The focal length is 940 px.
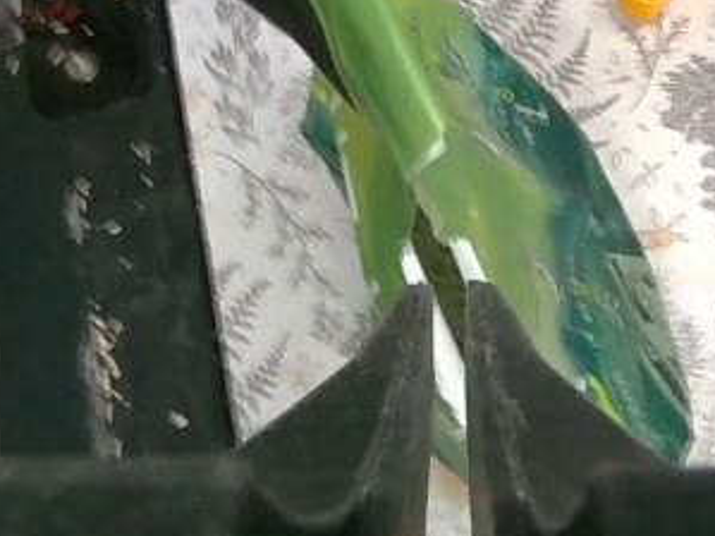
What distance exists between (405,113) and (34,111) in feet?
1.36

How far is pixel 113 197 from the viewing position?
53.6cm

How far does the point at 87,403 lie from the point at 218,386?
0.07m

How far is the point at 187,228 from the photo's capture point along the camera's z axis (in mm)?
523

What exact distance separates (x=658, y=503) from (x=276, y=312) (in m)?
0.47

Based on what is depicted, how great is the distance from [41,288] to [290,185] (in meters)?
0.14

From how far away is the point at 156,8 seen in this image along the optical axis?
56.4cm

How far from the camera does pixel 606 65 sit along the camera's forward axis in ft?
1.62

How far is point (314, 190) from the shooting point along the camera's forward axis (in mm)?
510

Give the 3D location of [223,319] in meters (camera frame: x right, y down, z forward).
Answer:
(-0.068, 0.026, 0.502)

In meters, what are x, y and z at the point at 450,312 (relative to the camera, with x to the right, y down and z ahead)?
(0.025, 0.011, 0.250)

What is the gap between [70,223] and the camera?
537 millimetres

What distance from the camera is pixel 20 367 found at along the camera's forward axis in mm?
521

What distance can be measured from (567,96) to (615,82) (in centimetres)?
2.7

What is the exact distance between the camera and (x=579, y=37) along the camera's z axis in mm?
500

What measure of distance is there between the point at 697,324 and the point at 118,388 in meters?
0.30

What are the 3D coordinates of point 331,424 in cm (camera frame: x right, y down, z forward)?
(-0.2, 1.4, 9.1)

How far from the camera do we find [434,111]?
196 millimetres
